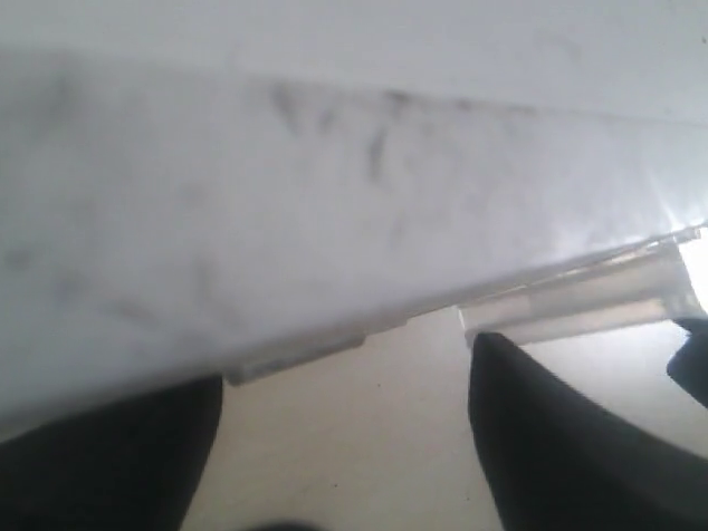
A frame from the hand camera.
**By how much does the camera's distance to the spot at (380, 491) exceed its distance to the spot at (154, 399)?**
~24.1 cm

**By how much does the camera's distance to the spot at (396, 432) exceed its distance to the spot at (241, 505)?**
~7.4 cm

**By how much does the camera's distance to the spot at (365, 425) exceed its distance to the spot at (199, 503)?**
~7.2 cm

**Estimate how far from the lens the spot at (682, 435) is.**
~59.3 cm

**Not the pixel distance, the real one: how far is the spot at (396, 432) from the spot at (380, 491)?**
~3.6 cm

